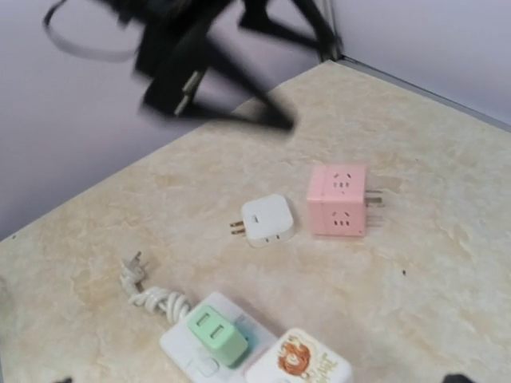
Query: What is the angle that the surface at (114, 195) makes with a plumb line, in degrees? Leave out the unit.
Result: 90
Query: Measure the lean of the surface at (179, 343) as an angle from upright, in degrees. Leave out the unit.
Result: 87
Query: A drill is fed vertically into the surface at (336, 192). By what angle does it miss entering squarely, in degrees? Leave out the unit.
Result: 2
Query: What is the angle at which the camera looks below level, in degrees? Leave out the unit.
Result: 40
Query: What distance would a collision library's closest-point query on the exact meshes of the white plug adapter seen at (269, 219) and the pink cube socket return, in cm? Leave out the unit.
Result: 2.0
